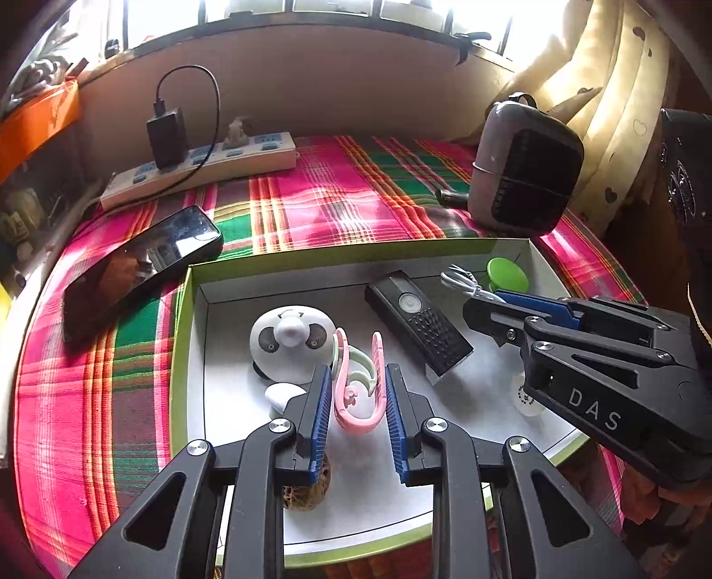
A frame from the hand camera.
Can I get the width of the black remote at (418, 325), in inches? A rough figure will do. 1
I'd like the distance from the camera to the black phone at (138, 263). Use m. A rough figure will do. 0.16
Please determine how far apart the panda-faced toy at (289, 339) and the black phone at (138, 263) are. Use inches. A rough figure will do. 6
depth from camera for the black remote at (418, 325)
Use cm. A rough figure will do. 14
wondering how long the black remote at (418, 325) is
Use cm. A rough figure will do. 6
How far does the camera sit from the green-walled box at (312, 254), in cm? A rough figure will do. 15
